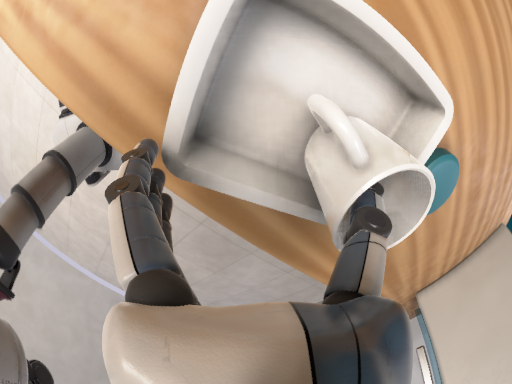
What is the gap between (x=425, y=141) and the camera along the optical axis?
0.399ft

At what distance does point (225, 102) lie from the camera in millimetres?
148

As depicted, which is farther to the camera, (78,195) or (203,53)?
(78,195)

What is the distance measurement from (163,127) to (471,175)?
0.466 meters

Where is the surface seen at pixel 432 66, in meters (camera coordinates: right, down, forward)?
(0.181, -0.129, 0.115)

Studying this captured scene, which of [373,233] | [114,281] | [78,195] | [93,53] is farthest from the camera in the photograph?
[114,281]

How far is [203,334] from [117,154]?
0.771m

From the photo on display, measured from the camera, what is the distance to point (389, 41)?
0.251 ft

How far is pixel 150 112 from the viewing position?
150 mm

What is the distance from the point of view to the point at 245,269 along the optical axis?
207.1 centimetres

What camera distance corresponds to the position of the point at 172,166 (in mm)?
129

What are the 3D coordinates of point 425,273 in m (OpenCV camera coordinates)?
(0.530, 0.255, 0.420)

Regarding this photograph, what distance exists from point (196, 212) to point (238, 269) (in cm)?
92.3

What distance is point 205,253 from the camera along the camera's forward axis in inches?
73.80

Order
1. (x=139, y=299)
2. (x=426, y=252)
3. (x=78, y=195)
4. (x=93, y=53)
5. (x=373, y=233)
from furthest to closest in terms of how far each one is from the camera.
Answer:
(x=78, y=195) > (x=426, y=252) > (x=93, y=53) > (x=373, y=233) > (x=139, y=299)

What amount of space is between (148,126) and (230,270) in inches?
84.57

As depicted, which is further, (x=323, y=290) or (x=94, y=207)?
(x=323, y=290)

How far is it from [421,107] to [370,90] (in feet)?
0.184

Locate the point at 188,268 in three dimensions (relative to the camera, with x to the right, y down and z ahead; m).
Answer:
(-0.775, 0.878, 2.067)

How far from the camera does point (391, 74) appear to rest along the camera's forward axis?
12.5cm

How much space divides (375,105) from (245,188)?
0.140 meters

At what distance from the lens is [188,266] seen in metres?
2.039
